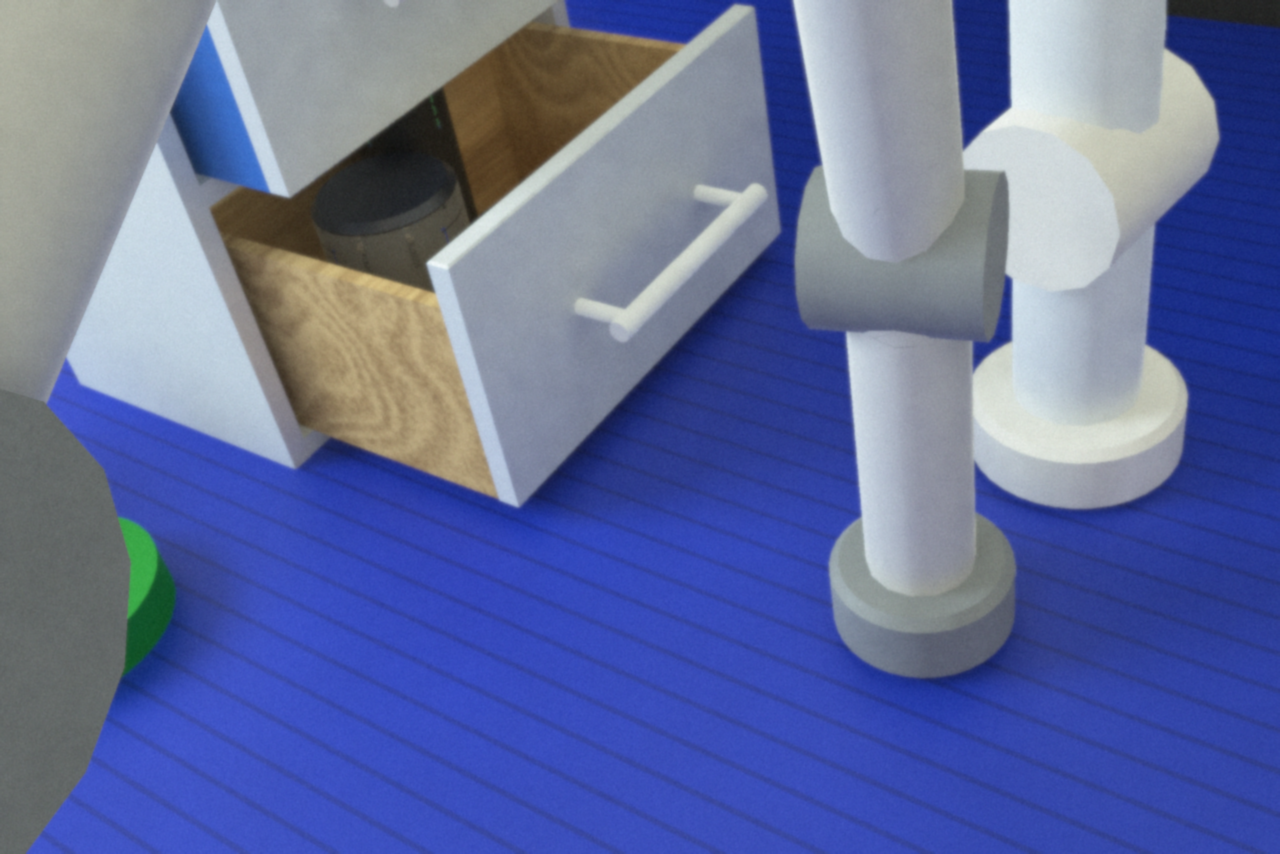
Query: Need depth of the point at (1025, 405) from the camera.
Result: That's 64.1 cm.
Query: closer one? the point at (587, 40) / the point at (991, 539)
Result: Going with the point at (991, 539).
Query: Can you estimate how far the point at (587, 40) is from the point at (1025, 405)?
Result: Around 33.0 cm, point to point.
Query: Nearer to camera: the point at (131, 577), or the point at (1013, 76)?
Result: Should be the point at (1013, 76).
Query: How much distance separates the camera from the point at (232, 281)?
Result: 68.2 cm from the camera.
Query: How far off is the point at (1040, 446) from whoever took this picture?
Result: It's roughly 62.3 cm from the lens.
Query: What's the as-the-crow-flies distance from the point at (1040, 446) to the point at (991, 539)?
Result: approx 6.1 cm
Query: Please give distance of the point at (232, 281) from the point at (131, 577).
Result: Roughly 14.7 cm.
